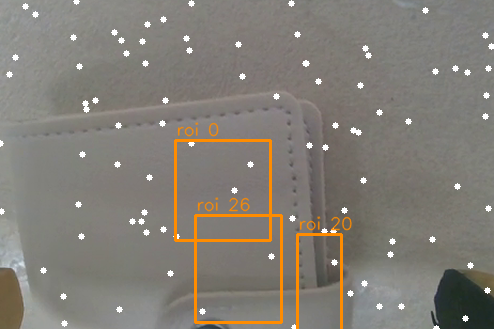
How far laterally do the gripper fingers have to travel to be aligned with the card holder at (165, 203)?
Left 1.4 centimetres.

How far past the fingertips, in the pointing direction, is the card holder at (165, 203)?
0.8 centimetres.

